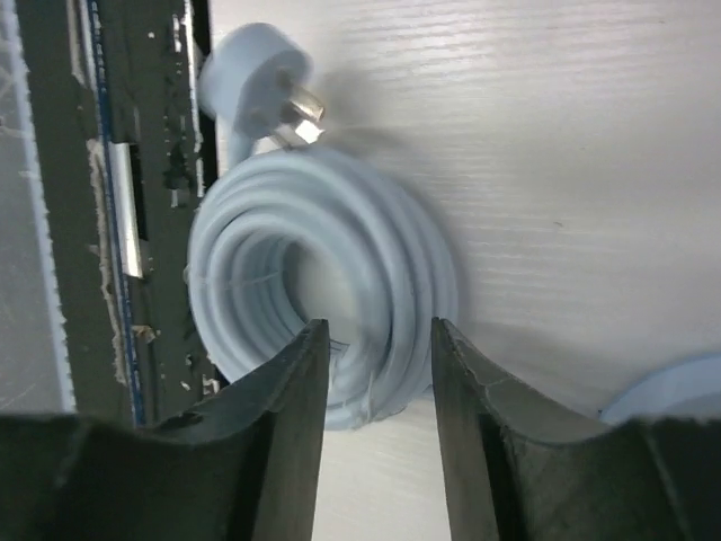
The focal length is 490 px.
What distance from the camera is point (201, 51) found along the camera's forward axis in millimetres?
221

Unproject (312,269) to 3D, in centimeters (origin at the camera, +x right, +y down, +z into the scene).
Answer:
(-2.1, 0.0, 21.5)

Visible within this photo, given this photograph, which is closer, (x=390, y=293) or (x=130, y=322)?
(x=390, y=293)

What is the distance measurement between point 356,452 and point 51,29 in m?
0.259

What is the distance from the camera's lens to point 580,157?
160 mm

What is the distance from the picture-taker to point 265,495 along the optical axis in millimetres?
66

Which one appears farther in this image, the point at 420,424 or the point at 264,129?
the point at 420,424

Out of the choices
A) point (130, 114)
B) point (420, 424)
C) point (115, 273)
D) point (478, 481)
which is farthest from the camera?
point (115, 273)

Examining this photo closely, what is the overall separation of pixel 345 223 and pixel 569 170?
0.079 metres

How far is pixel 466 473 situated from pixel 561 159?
0.120 m

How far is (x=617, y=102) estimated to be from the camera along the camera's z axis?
5.99 inches

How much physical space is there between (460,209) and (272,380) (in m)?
0.111

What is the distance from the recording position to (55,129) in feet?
0.872

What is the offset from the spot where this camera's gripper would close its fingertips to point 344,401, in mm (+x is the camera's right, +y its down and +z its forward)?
(-11, 28, 21)

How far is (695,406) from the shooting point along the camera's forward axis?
155 millimetres

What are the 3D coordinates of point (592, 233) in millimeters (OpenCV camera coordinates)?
(79, -13, 163)

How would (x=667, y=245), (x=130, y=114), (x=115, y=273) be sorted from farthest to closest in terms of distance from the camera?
(x=115, y=273) > (x=130, y=114) > (x=667, y=245)

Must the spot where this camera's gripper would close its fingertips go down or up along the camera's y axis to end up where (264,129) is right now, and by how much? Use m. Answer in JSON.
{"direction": "up", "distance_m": 0.064}

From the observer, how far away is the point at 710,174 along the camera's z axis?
0.474 feet

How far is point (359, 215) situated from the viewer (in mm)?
156

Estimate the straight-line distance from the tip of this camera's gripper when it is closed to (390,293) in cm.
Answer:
1.5

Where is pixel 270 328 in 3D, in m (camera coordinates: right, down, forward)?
(-0.036, 0.023, 0.196)

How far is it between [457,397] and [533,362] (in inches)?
3.87

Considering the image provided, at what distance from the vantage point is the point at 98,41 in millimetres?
241

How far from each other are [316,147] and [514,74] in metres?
0.072

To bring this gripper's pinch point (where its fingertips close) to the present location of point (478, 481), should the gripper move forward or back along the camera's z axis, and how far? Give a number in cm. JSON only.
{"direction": "back", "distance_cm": 7.8}
